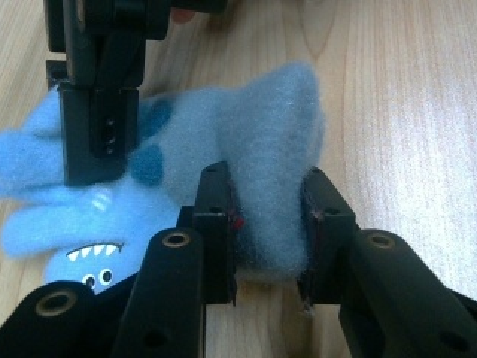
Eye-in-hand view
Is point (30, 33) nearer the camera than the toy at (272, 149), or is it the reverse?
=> The toy at (272, 149)
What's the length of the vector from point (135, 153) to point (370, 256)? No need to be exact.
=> 74 millimeters
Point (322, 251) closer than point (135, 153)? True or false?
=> True
